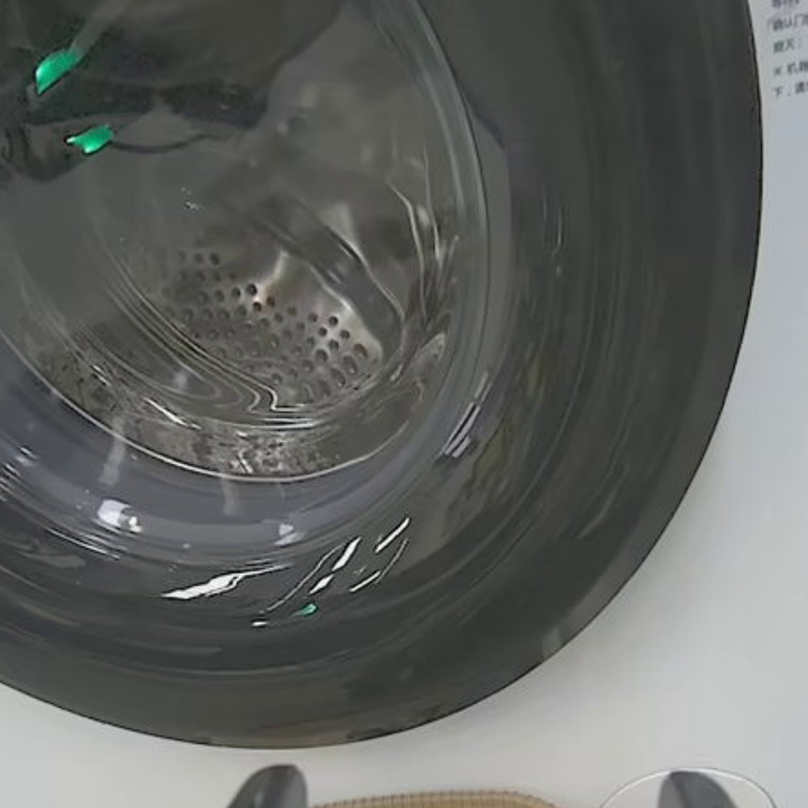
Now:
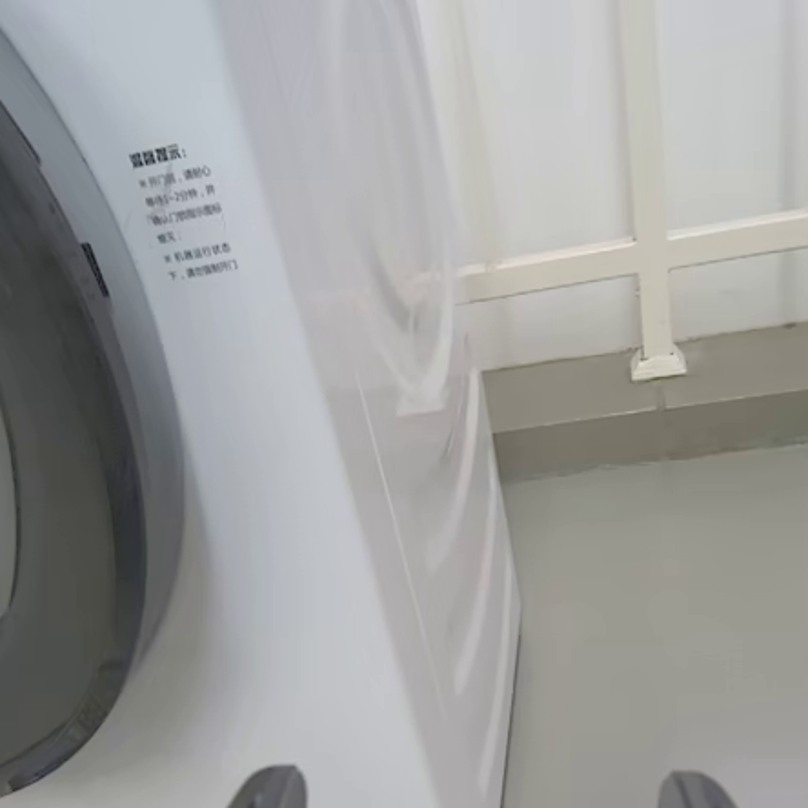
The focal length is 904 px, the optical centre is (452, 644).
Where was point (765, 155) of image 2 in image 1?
out of view
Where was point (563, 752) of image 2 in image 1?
out of view
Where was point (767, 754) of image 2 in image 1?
out of view
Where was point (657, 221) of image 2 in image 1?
out of view
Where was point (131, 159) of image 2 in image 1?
out of view
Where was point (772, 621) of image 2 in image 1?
out of view
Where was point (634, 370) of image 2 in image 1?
out of view
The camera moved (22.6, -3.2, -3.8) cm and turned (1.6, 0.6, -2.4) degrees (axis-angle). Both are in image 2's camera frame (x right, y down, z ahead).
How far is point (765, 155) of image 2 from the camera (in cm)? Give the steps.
In image 1: out of view, so can't triangulate
Depth: about 107.6 cm
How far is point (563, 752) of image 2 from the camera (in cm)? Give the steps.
In image 1: out of view, so can't triangulate
Depth: about 75.2 cm
